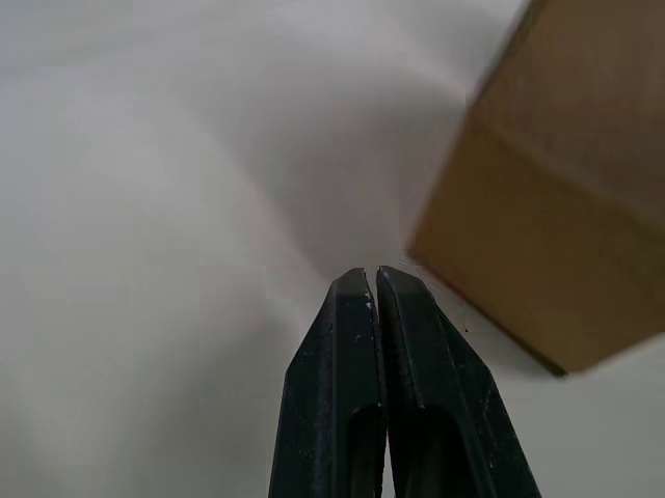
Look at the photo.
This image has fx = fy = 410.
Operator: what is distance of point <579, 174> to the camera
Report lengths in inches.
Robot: Close to 3.0 in.
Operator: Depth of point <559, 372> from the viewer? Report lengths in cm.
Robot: I'd estimate 11.5 cm.
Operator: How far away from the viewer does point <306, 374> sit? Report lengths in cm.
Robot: It's 6.4 cm away.
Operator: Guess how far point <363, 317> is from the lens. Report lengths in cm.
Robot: It's about 7.1 cm away.
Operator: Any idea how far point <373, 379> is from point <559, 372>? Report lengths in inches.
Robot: They're about 3.2 in apart.
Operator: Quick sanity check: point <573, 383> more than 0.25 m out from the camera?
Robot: Nope
